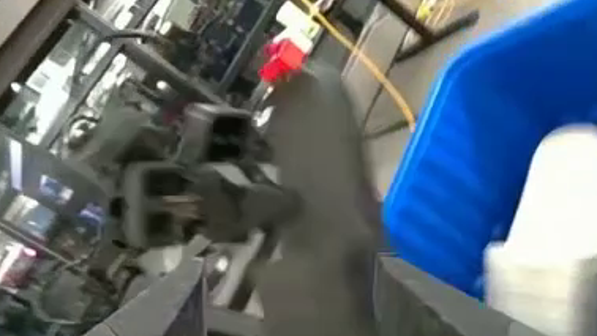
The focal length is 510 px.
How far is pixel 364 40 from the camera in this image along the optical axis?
4.430 metres

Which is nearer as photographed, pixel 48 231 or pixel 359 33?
pixel 48 231

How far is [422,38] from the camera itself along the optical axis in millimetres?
3465

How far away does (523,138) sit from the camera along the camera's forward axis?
0.642 meters

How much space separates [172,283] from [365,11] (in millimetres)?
4885

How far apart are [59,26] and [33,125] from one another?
736mm

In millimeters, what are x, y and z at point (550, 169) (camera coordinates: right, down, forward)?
(244, 2, 527)

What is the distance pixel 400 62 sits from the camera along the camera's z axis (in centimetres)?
366.3

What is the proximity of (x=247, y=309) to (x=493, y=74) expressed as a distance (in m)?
0.629

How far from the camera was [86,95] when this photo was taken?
142.67 inches

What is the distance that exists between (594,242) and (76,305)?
355.6 cm

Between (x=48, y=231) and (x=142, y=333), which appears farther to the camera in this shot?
(x=48, y=231)

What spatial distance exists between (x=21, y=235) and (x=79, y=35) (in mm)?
1499

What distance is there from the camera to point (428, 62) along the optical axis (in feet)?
10.807

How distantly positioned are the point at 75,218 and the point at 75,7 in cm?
287.9

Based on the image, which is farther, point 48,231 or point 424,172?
point 48,231

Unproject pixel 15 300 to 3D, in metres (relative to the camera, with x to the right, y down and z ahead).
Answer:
(-1.882, 0.880, 3.204)

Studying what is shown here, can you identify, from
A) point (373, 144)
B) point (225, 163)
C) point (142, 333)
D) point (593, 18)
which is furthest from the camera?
point (373, 144)

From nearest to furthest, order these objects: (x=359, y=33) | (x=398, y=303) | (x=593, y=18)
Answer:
(x=398, y=303)
(x=593, y=18)
(x=359, y=33)

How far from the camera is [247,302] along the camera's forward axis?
3.297 ft

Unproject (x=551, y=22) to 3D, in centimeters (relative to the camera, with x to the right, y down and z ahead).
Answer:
(24.5, -14.1, 53.3)

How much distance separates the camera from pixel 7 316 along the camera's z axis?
3.169 meters

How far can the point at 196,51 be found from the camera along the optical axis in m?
4.075
